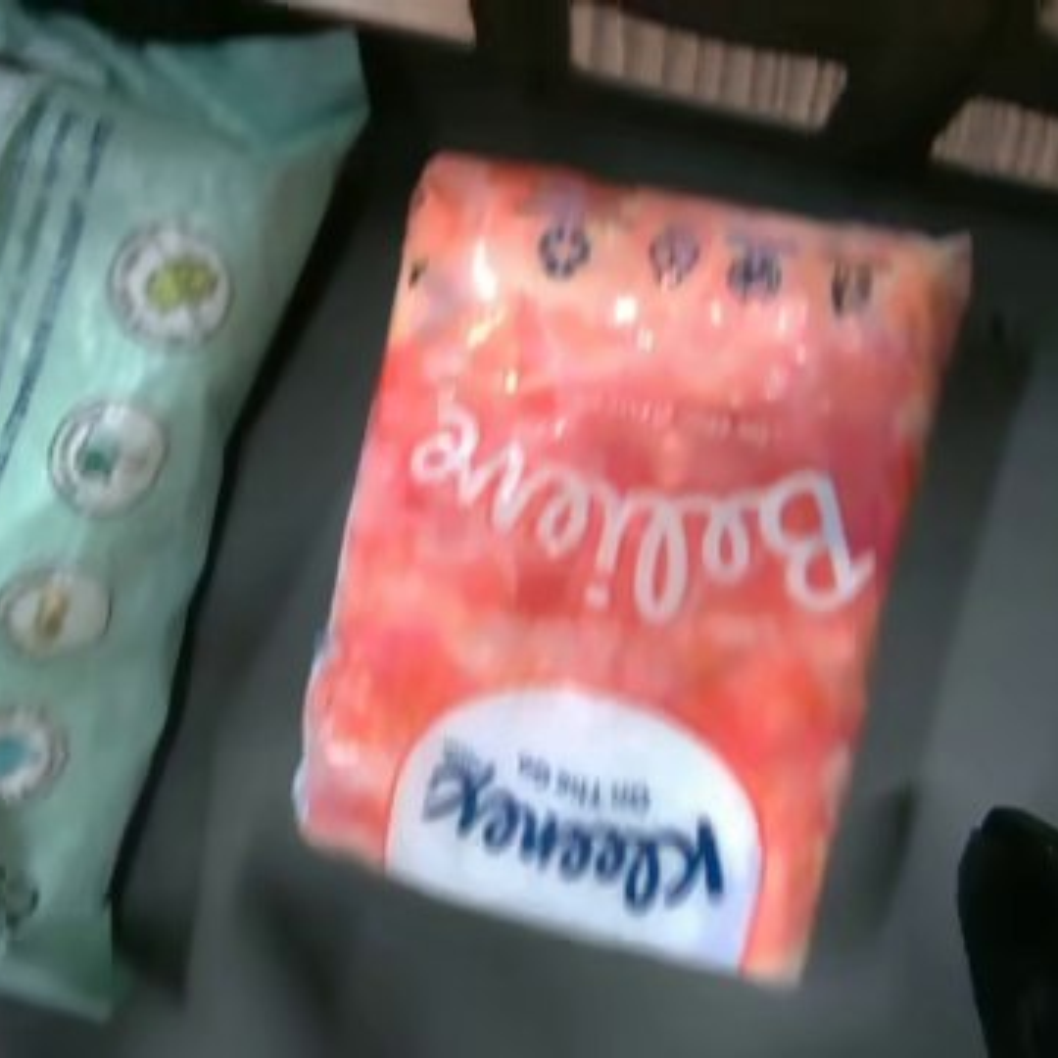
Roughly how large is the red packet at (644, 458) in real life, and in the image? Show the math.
Real size: about 6.9 cm
Endpoints: (545, 924), (700, 199)
Size in pixels = sqrt((700 - 545)^2 + (924 - 199)^2) = 741 px
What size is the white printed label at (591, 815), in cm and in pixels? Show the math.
Real size: about 3.5 cm
Endpoints: (405, 766), (760, 861)
Size in pixels = sqrt((760 - 405)^2 + (861 - 766)^2) = 367 px
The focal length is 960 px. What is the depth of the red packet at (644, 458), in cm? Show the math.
Depth = focal length * real size / size in pixels = 960 * 6.9 / 741 = 8.9 cm
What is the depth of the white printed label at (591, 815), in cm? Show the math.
Depth = focal length * real size / size in pixels = 960 * 3.5 / 367 = 9.2 cm
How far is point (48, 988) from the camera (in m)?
0.115
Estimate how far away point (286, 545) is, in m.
0.123
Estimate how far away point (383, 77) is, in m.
0.111
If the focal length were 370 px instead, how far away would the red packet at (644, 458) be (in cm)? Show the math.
Depth = focal length * real size / size in pixels = 370 * 6.9 / 741 = 3.4 cm
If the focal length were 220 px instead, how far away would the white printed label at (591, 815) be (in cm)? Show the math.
Depth = focal length * real size / size in pixels = 220 * 3.5 / 367 = 2.1 cm
